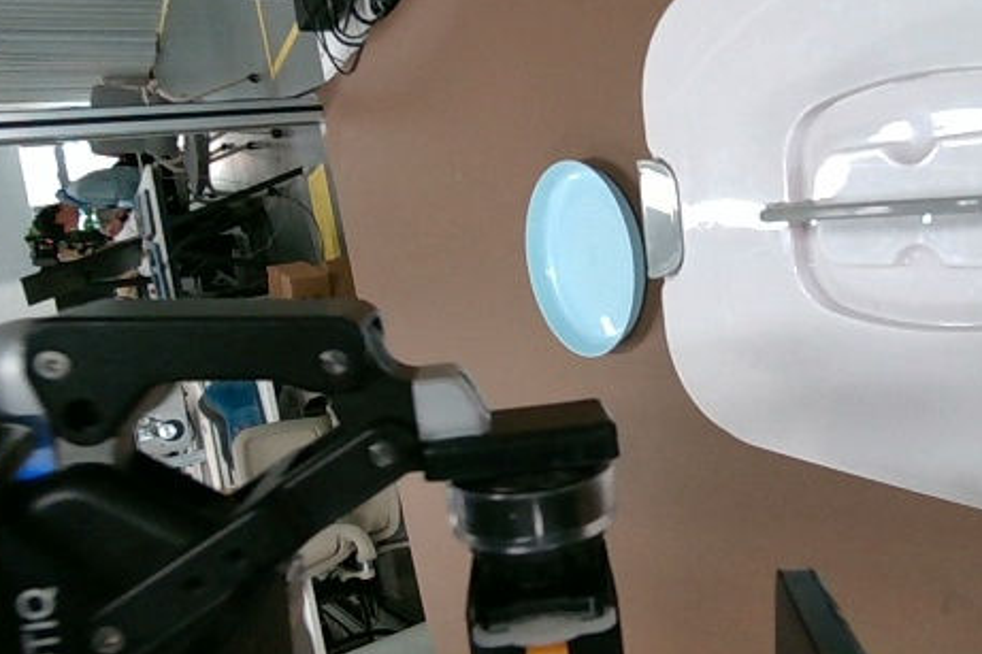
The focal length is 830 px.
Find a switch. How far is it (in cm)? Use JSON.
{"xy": [539, 601], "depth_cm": 14.9}
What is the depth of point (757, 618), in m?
0.649
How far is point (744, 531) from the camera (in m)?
0.647
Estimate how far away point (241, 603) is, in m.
0.135
